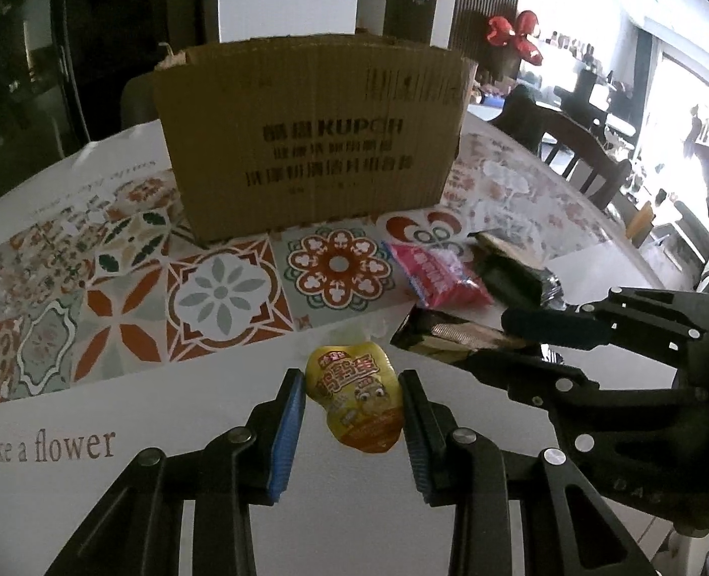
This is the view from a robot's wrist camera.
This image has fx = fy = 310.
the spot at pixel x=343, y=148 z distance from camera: 0.211 m
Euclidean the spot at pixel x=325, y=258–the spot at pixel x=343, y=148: 0.084 m
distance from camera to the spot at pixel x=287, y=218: 0.245 m
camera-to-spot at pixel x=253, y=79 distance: 0.149 m
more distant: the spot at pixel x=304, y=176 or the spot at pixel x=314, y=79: the spot at pixel x=304, y=176
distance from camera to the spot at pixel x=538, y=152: 0.609 m
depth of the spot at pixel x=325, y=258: 0.236 m
